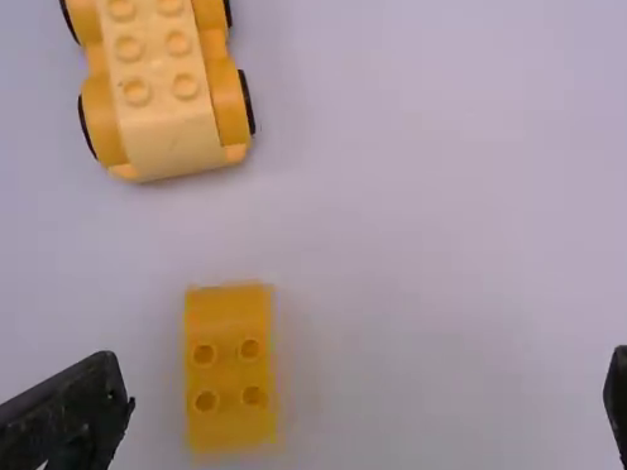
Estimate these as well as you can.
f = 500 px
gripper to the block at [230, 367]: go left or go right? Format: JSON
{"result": "left"}

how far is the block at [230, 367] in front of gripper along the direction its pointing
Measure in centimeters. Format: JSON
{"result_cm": 6.0}

